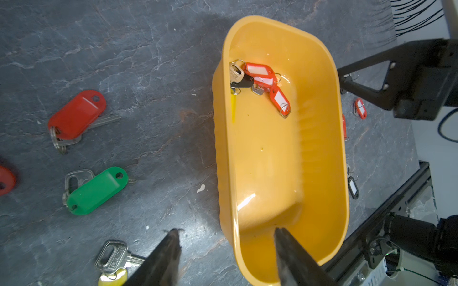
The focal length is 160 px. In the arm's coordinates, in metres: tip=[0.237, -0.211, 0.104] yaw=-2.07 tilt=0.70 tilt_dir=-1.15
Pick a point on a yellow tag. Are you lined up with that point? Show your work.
Yellow tag: pixel (118, 276)
Going straight down, the gripper lands at: (188, 197)
Offset right in the picture ≈ -0.065 m
Offset up in the picture ≈ -0.060 m
Picture right, in the arm's axes = (cos(yaw), sin(yaw)) = (cos(-2.07), sin(-2.07)) = (-0.479, -0.878)
Picture up, in the arm's axes = (-sin(yaw), cos(yaw)) = (0.878, -0.479)
Move = offset right · picture right + offset up · picture up = -0.065 · (-0.479, -0.878) + (-0.060) · (0.878, -0.479) = (-0.022, 0.086) m
New position = tip + move = (0.237, -0.211) + (-0.022, 0.086) = (0.215, -0.125) m
Distance to move = √((-0.022)² + 0.086²) = 0.089 m
Lined up (within 0.02 m)? 0.089 ≥ 0.02, so no
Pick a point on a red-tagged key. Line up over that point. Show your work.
Red-tagged key: pixel (72, 119)
Going straight down, the gripper lands at: (188, 197)
Offset right in the picture ≈ -0.103 m
Offset up in the picture ≈ 0.074 m
Picture right, in the arm's axes = (cos(yaw), sin(yaw)) = (cos(-2.07), sin(-2.07)) = (-0.479, -0.878)
Picture up, in the arm's axes = (-sin(yaw), cos(yaw)) = (0.878, -0.479)
Move = offset right · picture right + offset up · picture up = -0.103 · (-0.479, -0.878) + 0.074 · (0.878, -0.479) = (0.114, 0.055) m
New position = tip + move = (0.237, -0.211) + (0.114, 0.055) = (0.351, -0.156) m
Distance to move = √(0.114² + 0.055²) = 0.127 m
Lined up already (within 0.02 m)? 0.127 ≥ 0.02, so no
